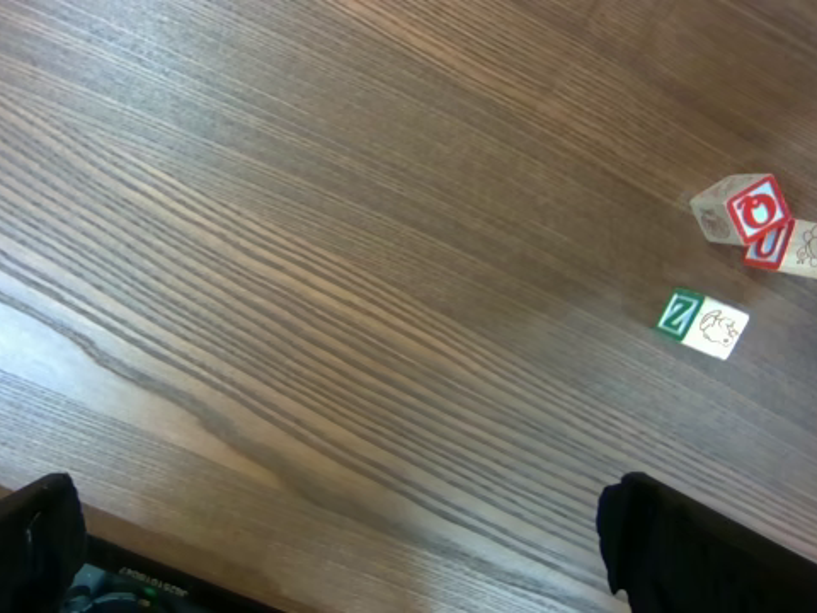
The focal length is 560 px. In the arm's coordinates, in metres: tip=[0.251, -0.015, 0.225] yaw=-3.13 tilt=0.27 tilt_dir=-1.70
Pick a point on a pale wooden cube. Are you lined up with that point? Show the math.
Pale wooden cube: pixel (797, 249)
Where the gripper would land: (333, 289)
Error right in the picture ~ 0.259 m
Error up in the picture ~ 0.028 m
Picture right, in the arm's axes = (cos(yaw), sin(yaw)) = (cos(-3.13), sin(-3.13)) = (-1.000, -0.012)
Picture up, in the arm's axes = (-sin(yaw), cos(yaw)) = (0.012, -1.000)
Move = error right * picture right + error up * picture up = 0.259 * (-1.000, -0.012) + 0.028 * (0.012, -1.000) = (-0.259, -0.031) m
New position = tip + move = (0.251, -0.015) + (-0.259, -0.031) = (-0.008, -0.046) m
Length of the move = sqrt((-0.259)**2 + (-0.031)**2) = 0.261 m
Lined up (within 0.02 m)? 0.261 >= 0.02, so no
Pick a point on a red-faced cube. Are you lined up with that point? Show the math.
Red-faced cube: pixel (741, 210)
Where the gripper would land: (333, 289)
Error right in the picture ~ 0.224 m
Error up in the picture ~ 0.049 m
Picture right, in the arm's axes = (cos(yaw), sin(yaw)) = (cos(-3.13), sin(-3.13)) = (-1.000, -0.012)
Picture up, in the arm's axes = (-sin(yaw), cos(yaw)) = (0.012, -1.000)
Move = error right * picture right + error up * picture up = 0.224 * (-1.000, -0.012) + 0.049 * (0.012, -1.000) = (-0.223, -0.052) m
New position = tip + move = (0.251, -0.015) + (-0.223, -0.052) = (0.028, -0.067) m
Length of the move = sqrt((-0.223)**2 + (-0.052)**2) = 0.229 m
Lined up (within 0.02 m)? 0.229 >= 0.02, so no
